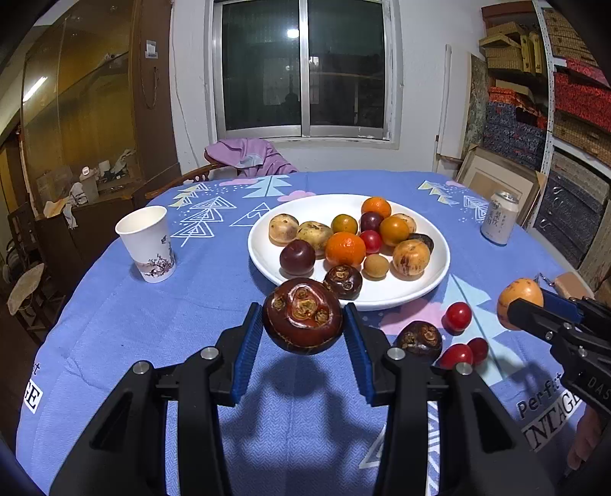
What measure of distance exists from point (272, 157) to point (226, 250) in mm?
835

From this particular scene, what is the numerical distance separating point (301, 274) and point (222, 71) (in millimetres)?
1521

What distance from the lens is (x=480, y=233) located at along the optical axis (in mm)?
361

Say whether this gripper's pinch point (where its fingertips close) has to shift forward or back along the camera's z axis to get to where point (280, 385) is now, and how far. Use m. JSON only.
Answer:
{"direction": "forward", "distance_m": 0.036}

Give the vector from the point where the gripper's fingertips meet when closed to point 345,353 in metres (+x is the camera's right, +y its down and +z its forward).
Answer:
(0.038, 0.054, 0.060)

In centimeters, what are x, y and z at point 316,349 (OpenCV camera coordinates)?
(0.7, 4.7, 10.6)

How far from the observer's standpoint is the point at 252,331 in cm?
9.6

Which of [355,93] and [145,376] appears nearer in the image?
[145,376]

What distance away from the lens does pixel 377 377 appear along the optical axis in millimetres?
68

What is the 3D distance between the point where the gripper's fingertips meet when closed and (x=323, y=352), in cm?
8.4

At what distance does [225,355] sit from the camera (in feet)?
0.255

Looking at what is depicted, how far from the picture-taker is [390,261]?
282 mm

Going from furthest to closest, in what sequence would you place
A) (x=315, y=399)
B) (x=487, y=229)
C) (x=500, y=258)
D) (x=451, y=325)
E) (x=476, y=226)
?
(x=476, y=226), (x=487, y=229), (x=500, y=258), (x=451, y=325), (x=315, y=399)

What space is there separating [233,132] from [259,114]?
204 mm

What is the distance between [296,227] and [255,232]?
0.055 metres

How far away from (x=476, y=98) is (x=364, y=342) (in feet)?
6.004

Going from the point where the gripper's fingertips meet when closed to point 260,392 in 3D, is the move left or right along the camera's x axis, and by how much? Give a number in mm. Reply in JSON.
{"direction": "left", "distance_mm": 33}

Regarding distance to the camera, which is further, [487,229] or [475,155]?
[475,155]

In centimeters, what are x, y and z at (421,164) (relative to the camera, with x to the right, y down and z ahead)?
(80.2, -59.0, 136.2)

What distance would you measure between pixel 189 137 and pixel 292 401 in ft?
4.837

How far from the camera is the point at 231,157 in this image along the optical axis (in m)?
1.037

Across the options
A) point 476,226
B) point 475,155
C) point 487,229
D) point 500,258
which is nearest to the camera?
point 500,258

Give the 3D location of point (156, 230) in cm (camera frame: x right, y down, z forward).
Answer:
(-16.9, -2.5, 23.6)

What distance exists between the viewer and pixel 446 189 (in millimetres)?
527

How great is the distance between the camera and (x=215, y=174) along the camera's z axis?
1.295 meters

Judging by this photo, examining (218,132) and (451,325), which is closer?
(451,325)

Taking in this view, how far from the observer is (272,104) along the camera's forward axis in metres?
1.260
